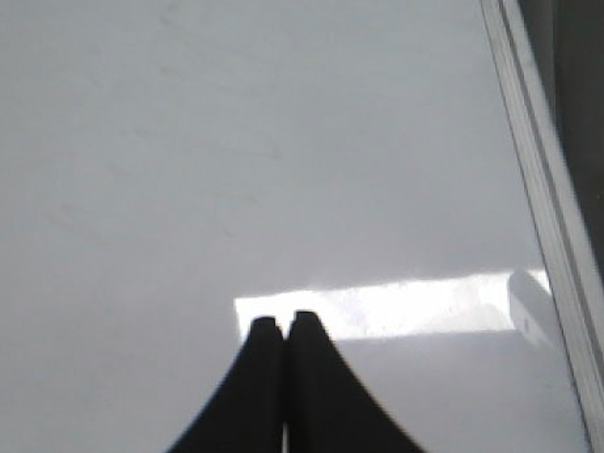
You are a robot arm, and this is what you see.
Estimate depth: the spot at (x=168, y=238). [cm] It's about 30.8 cm away.
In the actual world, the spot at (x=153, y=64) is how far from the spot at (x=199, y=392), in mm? Estimated: 197 mm.
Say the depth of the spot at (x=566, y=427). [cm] Estimated at 24.2 cm.
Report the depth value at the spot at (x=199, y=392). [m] Around 0.268 m.
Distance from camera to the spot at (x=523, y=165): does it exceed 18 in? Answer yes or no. No.
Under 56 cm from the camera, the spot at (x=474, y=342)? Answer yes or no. Yes.
